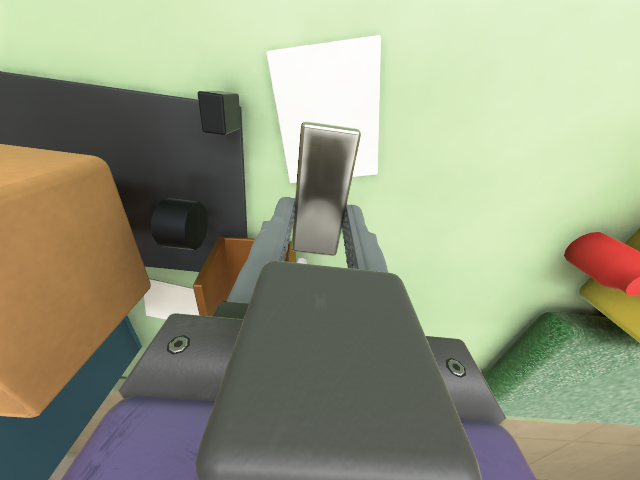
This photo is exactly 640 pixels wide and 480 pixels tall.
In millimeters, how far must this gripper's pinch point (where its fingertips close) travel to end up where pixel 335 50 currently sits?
149

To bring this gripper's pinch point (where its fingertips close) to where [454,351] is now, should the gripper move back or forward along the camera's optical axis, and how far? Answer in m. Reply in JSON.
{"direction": "back", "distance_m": 0.105}

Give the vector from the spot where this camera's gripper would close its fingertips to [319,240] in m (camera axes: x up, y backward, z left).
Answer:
(-0.021, -0.004, 0.000)

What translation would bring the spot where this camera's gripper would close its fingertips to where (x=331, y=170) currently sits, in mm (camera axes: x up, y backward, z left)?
(22, 24, -7)

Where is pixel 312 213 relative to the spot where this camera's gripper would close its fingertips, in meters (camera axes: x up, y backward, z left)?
(-0.002, 0.008, 0.005)

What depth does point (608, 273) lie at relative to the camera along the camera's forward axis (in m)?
0.270

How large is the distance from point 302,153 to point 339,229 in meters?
0.057

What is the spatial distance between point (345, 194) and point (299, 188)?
0.098 feet

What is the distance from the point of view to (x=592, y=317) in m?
0.366

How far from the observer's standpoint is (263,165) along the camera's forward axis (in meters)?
0.261

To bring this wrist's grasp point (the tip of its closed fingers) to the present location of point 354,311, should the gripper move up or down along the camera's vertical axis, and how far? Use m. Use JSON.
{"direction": "down", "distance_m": 0.033}

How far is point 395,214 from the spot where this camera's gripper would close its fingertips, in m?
0.156

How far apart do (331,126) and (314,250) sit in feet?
0.279

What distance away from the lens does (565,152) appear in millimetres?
249

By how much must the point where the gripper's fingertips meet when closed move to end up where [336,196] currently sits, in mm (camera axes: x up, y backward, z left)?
(8, 15, -11)

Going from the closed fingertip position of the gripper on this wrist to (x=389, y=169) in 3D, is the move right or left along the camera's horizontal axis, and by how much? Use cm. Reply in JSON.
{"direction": "right", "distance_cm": 7.8}

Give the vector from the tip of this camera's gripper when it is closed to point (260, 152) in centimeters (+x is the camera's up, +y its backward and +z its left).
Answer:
(7.4, -8.6, 6.4)

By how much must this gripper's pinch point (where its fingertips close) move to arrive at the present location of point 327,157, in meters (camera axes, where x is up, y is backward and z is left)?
(0.029, 0.028, -0.005)

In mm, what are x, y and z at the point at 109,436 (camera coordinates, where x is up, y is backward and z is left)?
(-33, -39, 35)

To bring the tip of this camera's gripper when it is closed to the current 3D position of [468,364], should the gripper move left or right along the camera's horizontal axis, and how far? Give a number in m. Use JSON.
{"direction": "right", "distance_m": 0.038}
